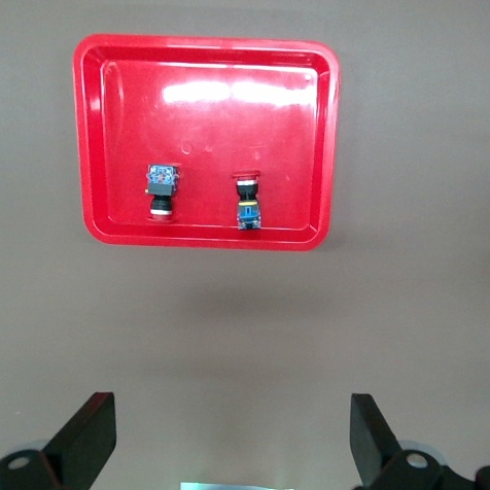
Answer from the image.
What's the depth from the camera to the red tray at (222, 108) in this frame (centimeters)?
52.8
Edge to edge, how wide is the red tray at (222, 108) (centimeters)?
32.8
